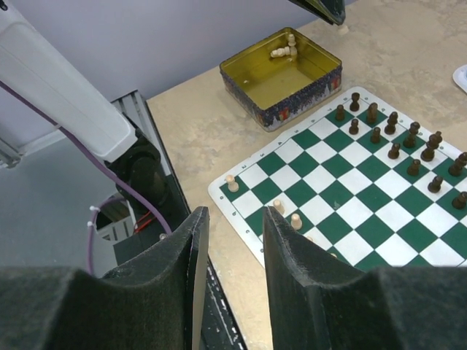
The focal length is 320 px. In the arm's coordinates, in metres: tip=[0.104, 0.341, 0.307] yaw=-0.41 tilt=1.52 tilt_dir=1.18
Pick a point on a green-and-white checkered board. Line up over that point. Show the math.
Green-and-white checkered board: pixel (375, 219)
Where the gripper would land: (292, 329)
Error right in the picture ≈ 0.127 m
Error up in the picture ≈ 0.135 m
Picture right, in the arm's axes = (cos(yaw), sin(yaw)) = (cos(-0.41), sin(-0.41)) = (0.917, -0.399)
Picture up, in the arm's axes = (-sin(yaw), cos(yaw)) = (0.399, 0.917)
Move = error right × picture right + error up × picture up = 0.127 × (0.917, -0.399) + 0.135 × (0.399, 0.917) = (0.170, 0.073) m
New position = tip + move = (0.104, 0.341) + (0.170, 0.073) = (0.274, 0.414) m
Length of the move = √(0.170² + 0.073²) = 0.185 m
Lined up already (within 0.02 m)? 0.185 ≥ 0.02, so no
